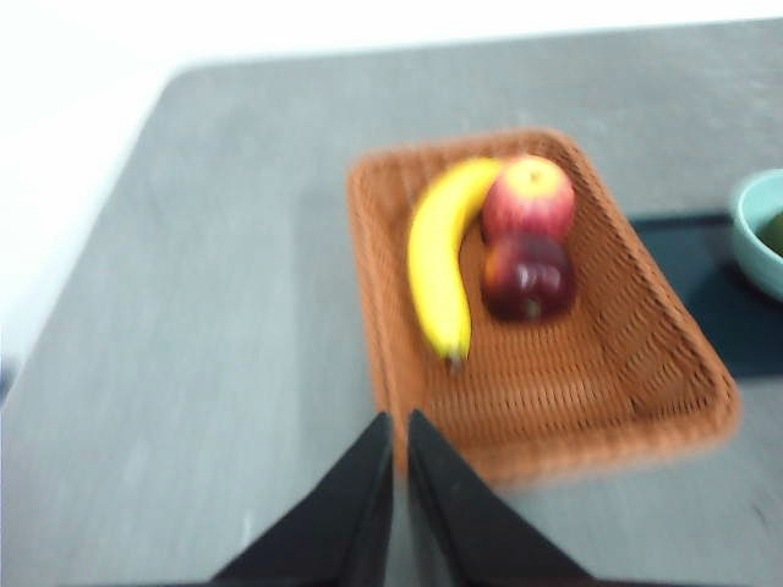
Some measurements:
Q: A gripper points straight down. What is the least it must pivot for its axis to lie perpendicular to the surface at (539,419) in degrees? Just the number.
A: 2
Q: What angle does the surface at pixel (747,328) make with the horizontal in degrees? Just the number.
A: 2
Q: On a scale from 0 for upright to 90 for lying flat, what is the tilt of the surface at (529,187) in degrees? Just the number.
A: 78
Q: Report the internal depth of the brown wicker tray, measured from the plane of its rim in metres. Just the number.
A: 0.053
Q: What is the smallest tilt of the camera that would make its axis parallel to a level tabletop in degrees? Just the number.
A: 48
